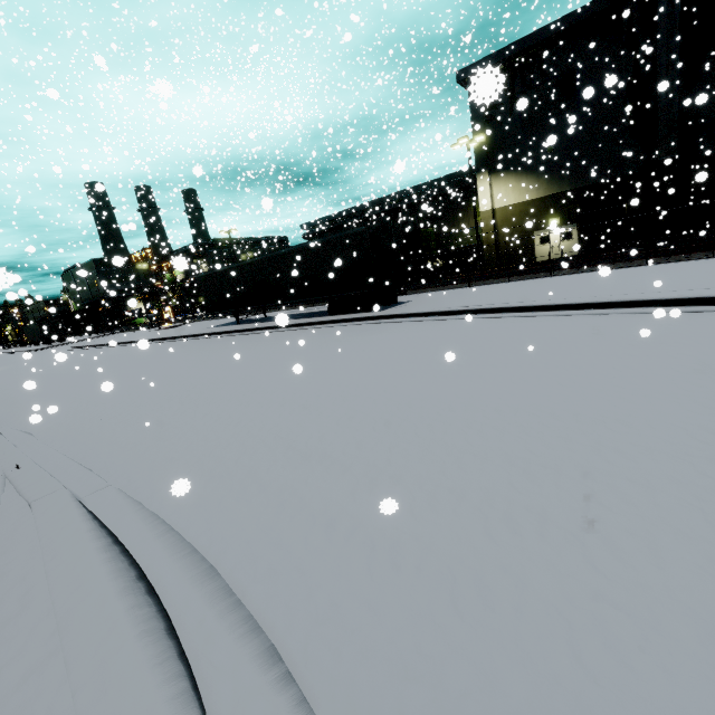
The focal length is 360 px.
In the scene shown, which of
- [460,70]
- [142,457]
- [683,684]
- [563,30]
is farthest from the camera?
[460,70]

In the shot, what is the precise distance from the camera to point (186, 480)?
1.54m

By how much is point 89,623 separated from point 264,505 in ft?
5.08

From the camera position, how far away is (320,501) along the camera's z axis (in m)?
3.42

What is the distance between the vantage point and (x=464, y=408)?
4.84 meters

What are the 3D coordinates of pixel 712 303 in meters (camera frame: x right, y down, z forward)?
(7.34, -1.12, 7.39)

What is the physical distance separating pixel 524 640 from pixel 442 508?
1129 mm

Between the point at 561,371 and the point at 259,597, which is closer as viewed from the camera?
the point at 259,597

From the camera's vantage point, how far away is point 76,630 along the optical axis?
211cm

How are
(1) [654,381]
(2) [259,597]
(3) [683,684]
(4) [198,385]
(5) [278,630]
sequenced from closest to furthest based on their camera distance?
(3) [683,684] → (5) [278,630] → (2) [259,597] → (1) [654,381] → (4) [198,385]

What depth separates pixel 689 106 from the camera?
22.2 m

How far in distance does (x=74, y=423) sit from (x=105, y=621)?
752cm

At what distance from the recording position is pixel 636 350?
5.81 meters

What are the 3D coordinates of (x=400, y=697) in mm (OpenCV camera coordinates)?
(209, 1656, 1740)

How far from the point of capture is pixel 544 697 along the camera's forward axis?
5.35ft

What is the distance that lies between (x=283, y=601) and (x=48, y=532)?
245 cm

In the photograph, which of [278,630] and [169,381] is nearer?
[278,630]

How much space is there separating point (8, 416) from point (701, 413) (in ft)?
48.7

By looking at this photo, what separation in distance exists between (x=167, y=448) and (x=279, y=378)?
3.35 metres

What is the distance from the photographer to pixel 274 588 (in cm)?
251

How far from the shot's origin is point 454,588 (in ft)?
7.41

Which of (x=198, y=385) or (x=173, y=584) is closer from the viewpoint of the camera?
(x=173, y=584)

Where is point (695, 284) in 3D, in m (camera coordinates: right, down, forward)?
(8.29, -1.80, 8.77)
